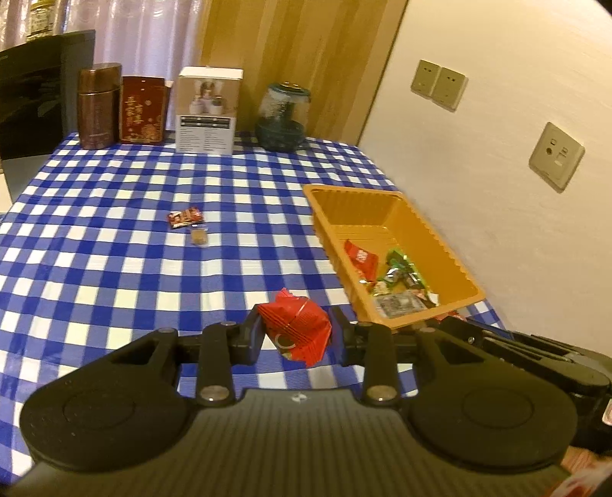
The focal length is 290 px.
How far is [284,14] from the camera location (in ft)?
1.76

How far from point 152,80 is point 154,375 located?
0.63 metres

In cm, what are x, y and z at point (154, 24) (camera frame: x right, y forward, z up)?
(-71.5, 98.5, 109.1)

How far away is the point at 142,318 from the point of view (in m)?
0.29

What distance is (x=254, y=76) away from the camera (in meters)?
0.64

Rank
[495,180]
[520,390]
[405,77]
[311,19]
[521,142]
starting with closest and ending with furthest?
[520,390], [521,142], [495,180], [311,19], [405,77]

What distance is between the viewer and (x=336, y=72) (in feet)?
2.24

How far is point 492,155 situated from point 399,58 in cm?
41.6

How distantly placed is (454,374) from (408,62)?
79.7 centimetres

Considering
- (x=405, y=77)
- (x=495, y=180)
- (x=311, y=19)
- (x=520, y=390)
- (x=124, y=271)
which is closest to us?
(x=520, y=390)

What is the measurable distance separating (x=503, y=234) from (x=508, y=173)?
0.365 feet

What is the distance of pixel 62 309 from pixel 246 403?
33.6 centimetres

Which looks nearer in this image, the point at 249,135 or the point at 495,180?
the point at 495,180

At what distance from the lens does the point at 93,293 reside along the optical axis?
28.5cm

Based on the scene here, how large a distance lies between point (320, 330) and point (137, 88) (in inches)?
24.72

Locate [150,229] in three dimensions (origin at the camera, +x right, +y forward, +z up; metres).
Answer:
(-0.222, 0.393, 0.018)

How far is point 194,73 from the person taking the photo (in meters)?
0.49

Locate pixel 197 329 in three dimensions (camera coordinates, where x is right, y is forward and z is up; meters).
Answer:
(-0.112, 0.299, -0.099)

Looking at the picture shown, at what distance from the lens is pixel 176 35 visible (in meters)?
1.06

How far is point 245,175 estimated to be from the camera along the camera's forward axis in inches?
22.39

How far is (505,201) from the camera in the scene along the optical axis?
412mm

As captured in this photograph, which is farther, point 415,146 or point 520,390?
point 415,146

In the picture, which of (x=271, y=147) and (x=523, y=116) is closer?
(x=523, y=116)
